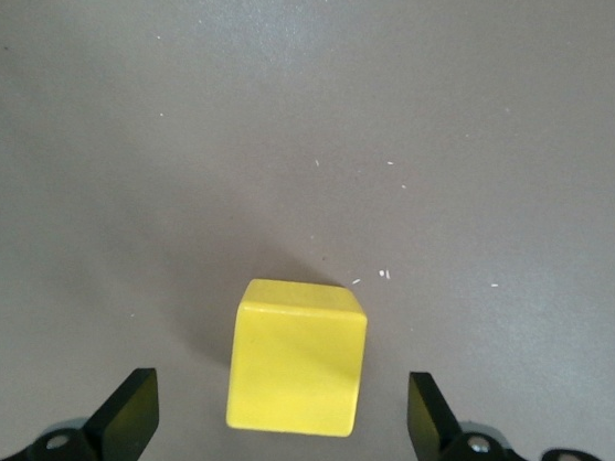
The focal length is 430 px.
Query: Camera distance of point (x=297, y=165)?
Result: 20.5 cm, roughly.
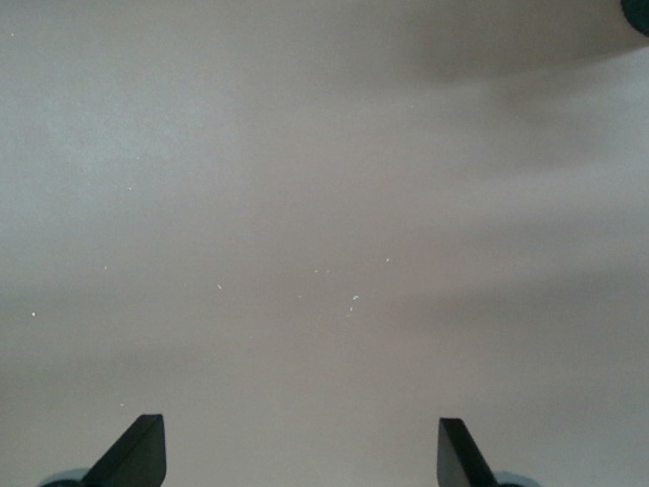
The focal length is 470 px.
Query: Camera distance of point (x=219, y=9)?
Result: 48.5 cm, roughly.
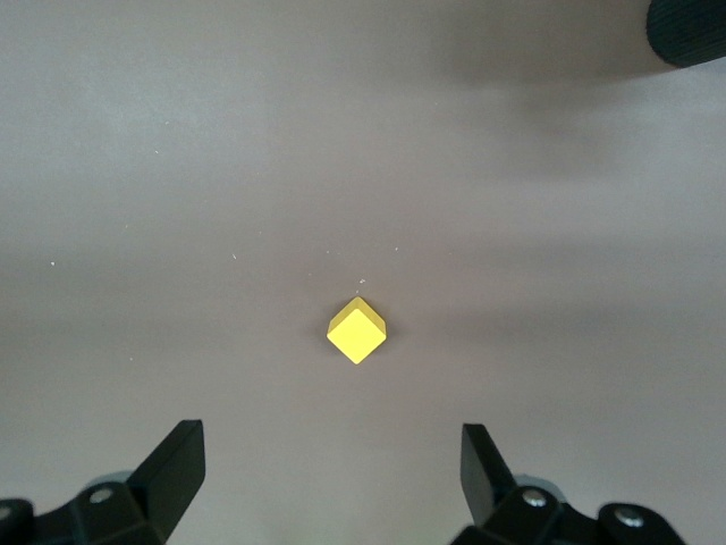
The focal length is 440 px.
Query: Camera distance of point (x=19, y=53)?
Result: 47.2 cm, roughly.
